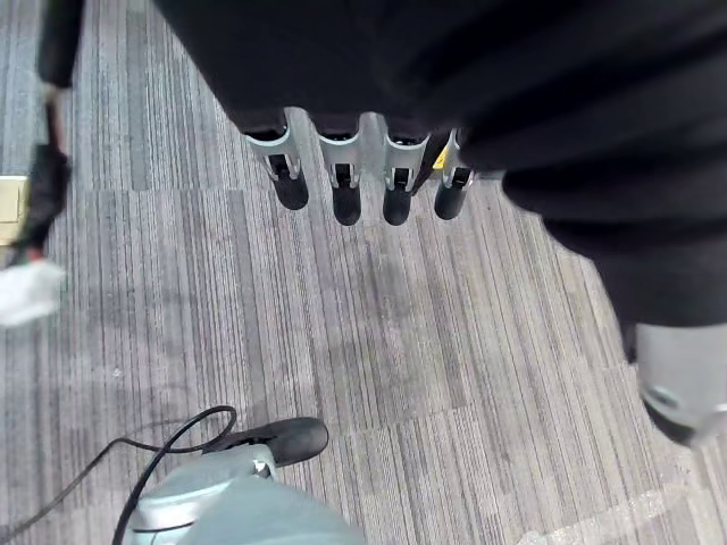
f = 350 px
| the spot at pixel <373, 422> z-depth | 0.627m |
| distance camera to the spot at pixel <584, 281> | 0.850m |
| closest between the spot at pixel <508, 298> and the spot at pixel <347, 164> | the spot at pixel <347, 164> |
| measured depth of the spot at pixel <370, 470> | 0.608m |
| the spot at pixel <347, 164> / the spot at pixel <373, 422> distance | 0.561m |
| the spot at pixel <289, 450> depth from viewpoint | 0.546m |
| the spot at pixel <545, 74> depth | 0.047m |
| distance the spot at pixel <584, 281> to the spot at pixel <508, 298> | 0.230m |
